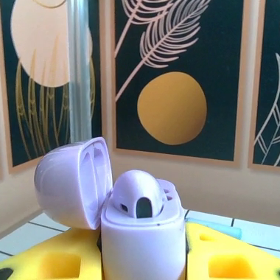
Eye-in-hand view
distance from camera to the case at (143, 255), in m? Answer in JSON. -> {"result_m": 0.061}
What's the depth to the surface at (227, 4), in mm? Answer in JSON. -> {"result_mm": 614}
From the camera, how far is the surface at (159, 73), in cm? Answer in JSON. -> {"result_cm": 70.7}
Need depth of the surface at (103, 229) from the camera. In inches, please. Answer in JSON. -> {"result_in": 2.6}
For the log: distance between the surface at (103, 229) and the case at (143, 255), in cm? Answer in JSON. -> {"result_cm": 1.1}
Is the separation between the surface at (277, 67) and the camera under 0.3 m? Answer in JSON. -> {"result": false}
